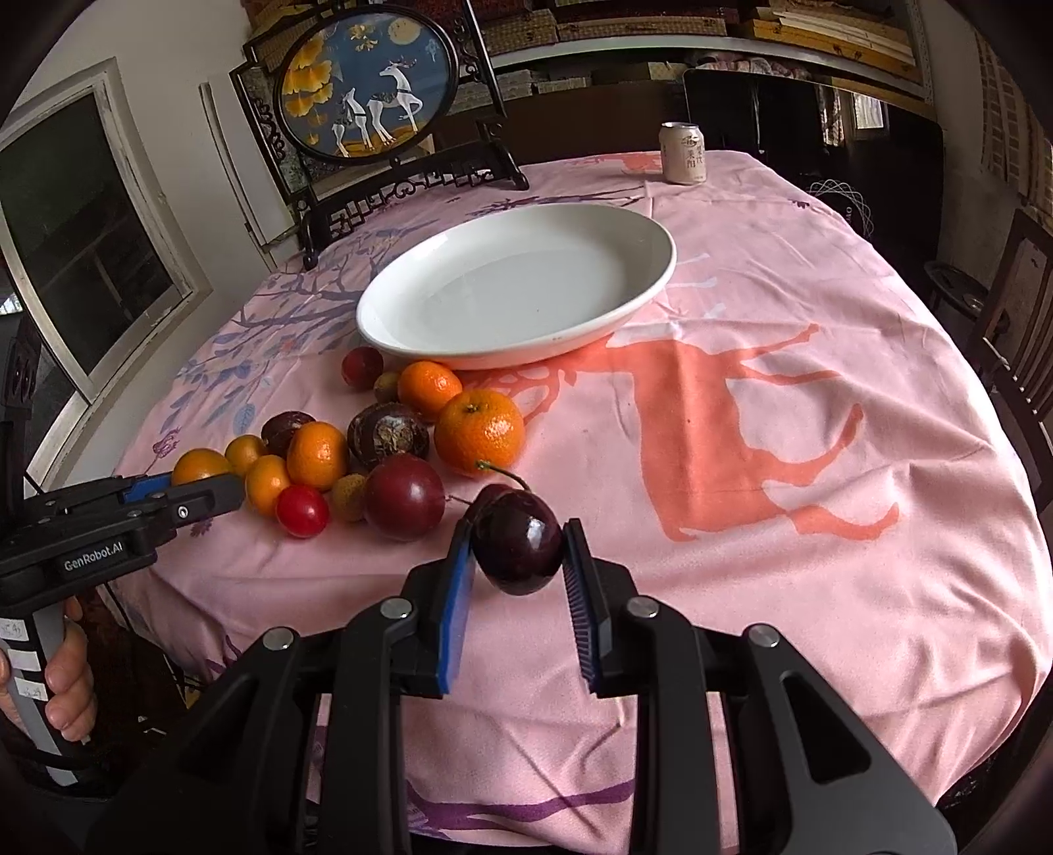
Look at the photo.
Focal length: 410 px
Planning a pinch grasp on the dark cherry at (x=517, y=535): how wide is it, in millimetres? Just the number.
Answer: 28
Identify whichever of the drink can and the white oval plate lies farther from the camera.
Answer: drink can
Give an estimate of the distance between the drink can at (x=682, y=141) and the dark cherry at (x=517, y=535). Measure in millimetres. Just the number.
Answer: 560
